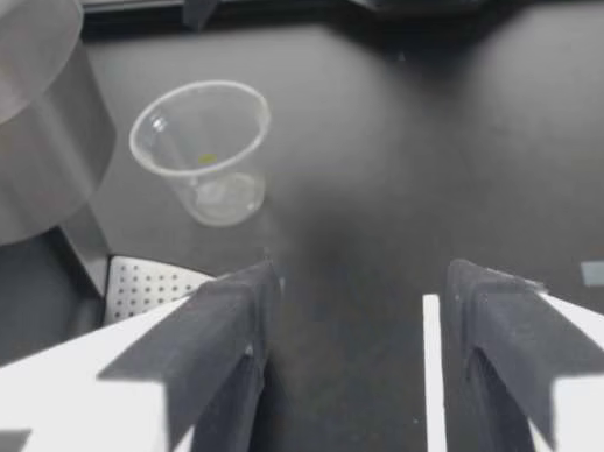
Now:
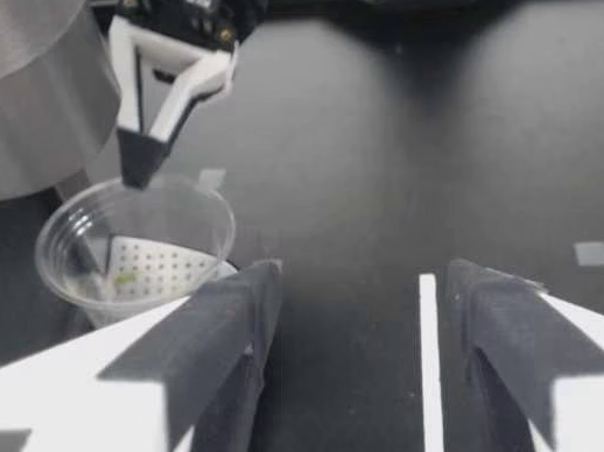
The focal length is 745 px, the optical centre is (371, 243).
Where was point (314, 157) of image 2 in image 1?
[316, 170]
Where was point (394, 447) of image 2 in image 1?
out of view
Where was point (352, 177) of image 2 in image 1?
[355, 191]
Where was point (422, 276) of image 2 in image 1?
[426, 295]
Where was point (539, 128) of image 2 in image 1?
[543, 139]
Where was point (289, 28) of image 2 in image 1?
[291, 35]
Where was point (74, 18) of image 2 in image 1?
[66, 60]
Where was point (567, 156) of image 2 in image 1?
[572, 168]
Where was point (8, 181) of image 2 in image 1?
[3, 226]
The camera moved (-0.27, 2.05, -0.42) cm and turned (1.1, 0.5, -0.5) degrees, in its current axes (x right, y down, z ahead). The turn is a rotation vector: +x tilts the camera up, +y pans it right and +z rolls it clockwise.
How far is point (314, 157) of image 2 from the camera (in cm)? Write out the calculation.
In image 1: (316, 170)
Lens distortion: small
Corrected for the turn = (316, 170) rotated by (-1.1, -0.5, 0.5) degrees = (310, 184)
Shift in y = 184 - 157 = 27 px
Pixels from centre = 184 - 243 = -59 px
Depth = (focal length * move down - pixels from centre * move ahead) / shift = (745 * 2.05 - (-59) * (-0.42)) / 27 = (1527.25 - 24.78) / 27 = 1502.47 / 27 = 55.6 cm
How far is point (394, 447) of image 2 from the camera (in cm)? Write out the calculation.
In image 1: out of view, so can't triangulate
Depth ≈ 40.2 cm
